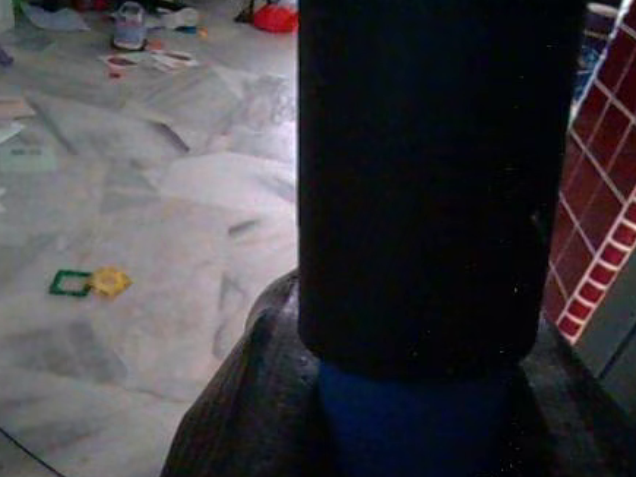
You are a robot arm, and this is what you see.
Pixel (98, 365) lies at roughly 1.049 metres from the camera.
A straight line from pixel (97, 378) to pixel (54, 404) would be 0.079 metres long.
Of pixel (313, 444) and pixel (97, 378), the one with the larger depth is pixel (97, 378).
